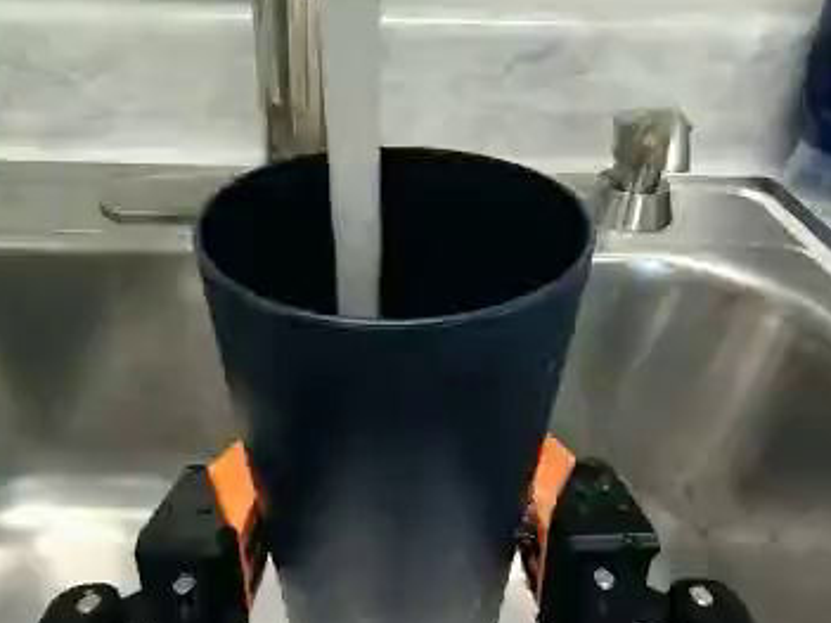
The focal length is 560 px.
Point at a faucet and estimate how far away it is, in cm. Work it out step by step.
Position in the image: (654, 138)
Edges: (625, 230), (660, 110)
Size in pixels = √((660 − 625)² + (230 − 110)²) = 125 px
Actual size ≈ 6.7 cm
Depth = focal length × actual size / size in pixels = 560 × 6.7 / 125 = 30.0 cm
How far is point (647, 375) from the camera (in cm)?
33.8
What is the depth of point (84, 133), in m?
0.396
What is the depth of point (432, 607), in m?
0.116
